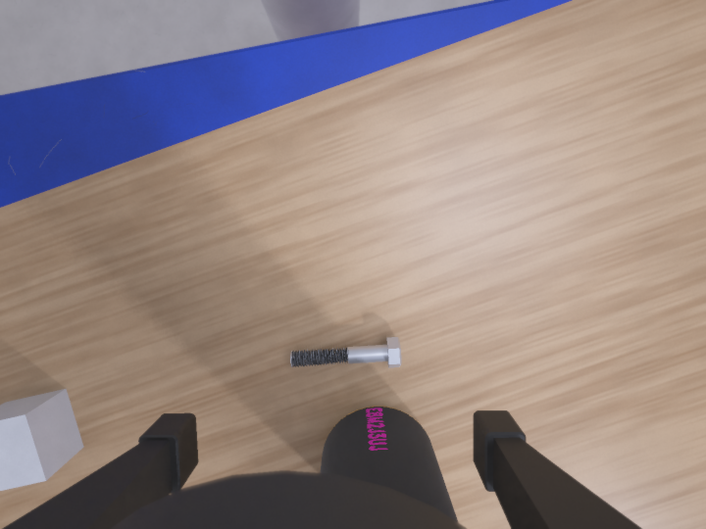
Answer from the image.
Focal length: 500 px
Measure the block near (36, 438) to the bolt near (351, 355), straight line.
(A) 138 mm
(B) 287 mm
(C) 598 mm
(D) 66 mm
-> A
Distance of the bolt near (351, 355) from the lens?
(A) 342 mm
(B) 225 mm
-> B
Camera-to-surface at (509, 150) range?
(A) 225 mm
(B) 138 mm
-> A
